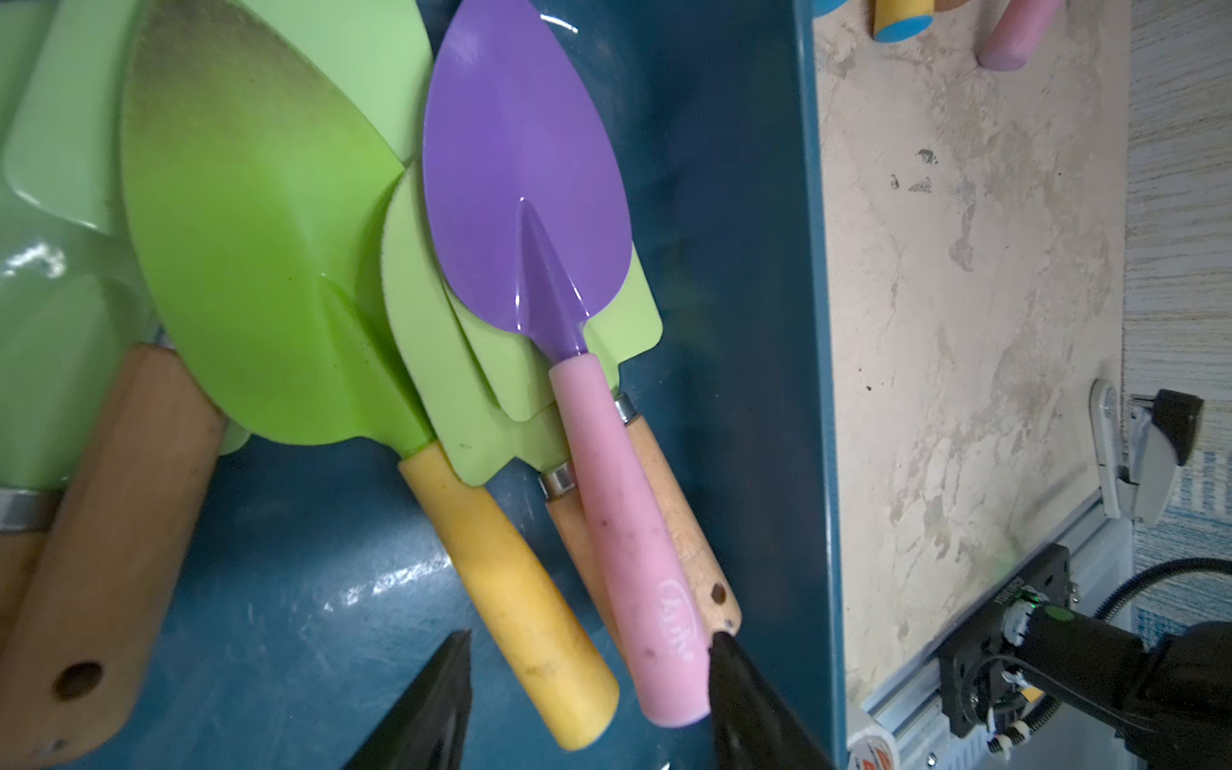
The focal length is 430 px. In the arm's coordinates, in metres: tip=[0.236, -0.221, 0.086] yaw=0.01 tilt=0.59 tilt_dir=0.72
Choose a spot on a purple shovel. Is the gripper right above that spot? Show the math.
Purple shovel: at (528, 210)
Spot straight below the gripper: (512, 505)
Offset right in the picture ≈ 0.003 m
Offset up in the picture ≈ 0.094 m
Picture right, in the arm's axes = (cos(yaw), sin(yaw)) = (cos(0.01), sin(0.01)) = (1.000, 0.010)
Picture up, in the arm's axes = (-sin(yaw), cos(yaw)) = (-0.010, 1.000)
Move = offset right · picture right + offset up · picture up = 0.003 · (1.000, 0.010) + 0.094 · (-0.010, 1.000) = (0.002, 0.094) m
Goal = tip + move = (0.236, -0.221) + (0.002, 0.094) = (0.238, -0.127) m
Length of the move = √(0.002² + 0.094²) = 0.094 m
Lined up (within 0.02 m)? 0.094 ≥ 0.02, so no
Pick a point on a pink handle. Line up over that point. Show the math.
Pink handle: at (656, 613)
Spot straight below the gripper: (512, 505)
Offset right in the picture ≈ 0.027 m
Offset up in the picture ≈ -0.017 m
Picture right, in the arm's axes = (cos(yaw), sin(yaw)) = (cos(0.01), sin(0.01)) = (1.000, 0.010)
Picture up, in the arm's axes = (-sin(yaw), cos(yaw)) = (-0.010, 1.000)
Move = offset right · picture right + offset up · picture up = 0.027 · (1.000, 0.010) + (-0.017) · (-0.010, 1.000) = (0.027, -0.017) m
Goal = tip + move = (0.236, -0.221) + (0.027, -0.017) = (0.263, -0.238) m
Length of the move = √(0.027² + (-0.017)²) = 0.032 m
Lined up before moving (within 0.02 m)? 0.032 ≥ 0.02, so no
